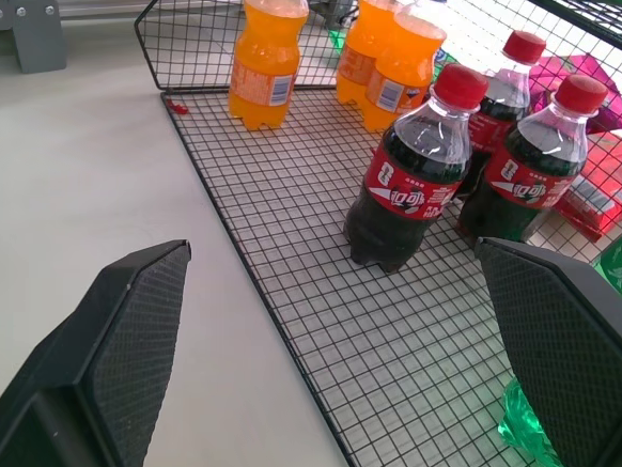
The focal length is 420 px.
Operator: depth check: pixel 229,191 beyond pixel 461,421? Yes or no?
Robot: yes
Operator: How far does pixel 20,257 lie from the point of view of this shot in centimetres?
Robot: roughly 26.1 cm
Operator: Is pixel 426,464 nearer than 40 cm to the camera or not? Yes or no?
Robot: yes
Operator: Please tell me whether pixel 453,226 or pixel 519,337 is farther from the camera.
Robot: pixel 453,226
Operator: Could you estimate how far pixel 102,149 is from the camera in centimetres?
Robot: roughly 34.9 cm
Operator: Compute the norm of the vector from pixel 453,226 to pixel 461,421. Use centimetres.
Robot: roughly 18.8 cm
